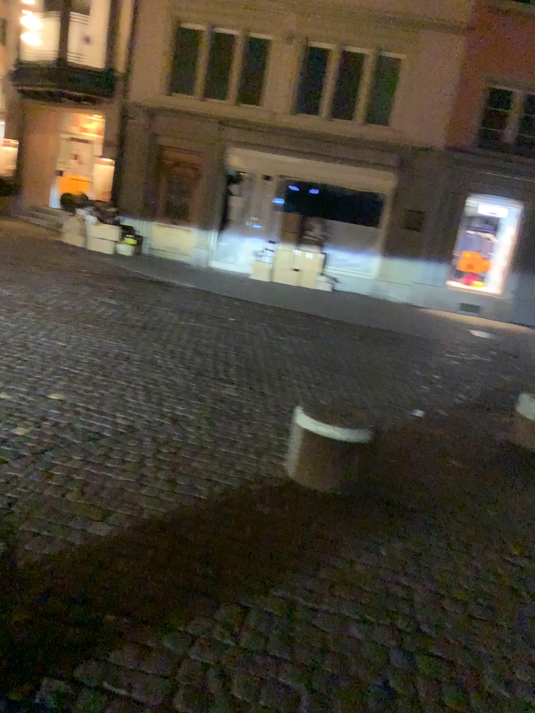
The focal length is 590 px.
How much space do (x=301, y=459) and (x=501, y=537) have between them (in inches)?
43.4

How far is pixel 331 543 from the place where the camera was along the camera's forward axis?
8.87 feet

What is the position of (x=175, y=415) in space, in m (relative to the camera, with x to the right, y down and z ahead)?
(-0.63, 0.46, 4.06)

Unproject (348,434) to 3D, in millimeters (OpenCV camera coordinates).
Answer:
(439, 461, 3170)

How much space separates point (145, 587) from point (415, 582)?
44.3 inches

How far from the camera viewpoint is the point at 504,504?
3451 mm

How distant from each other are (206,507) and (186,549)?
402 millimetres

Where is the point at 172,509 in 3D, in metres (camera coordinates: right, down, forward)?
(-0.44, 0.76, 2.78)

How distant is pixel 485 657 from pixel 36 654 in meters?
1.50

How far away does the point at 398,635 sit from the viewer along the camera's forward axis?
214 cm

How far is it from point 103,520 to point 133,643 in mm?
766

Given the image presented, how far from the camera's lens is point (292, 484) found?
10.7 ft

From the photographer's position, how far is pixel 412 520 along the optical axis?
305 centimetres

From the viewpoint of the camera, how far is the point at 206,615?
2057 mm

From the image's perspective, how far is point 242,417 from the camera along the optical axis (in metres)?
4.24

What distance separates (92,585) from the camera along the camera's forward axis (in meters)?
2.13

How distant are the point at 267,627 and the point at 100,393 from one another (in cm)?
252

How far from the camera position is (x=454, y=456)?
419 centimetres
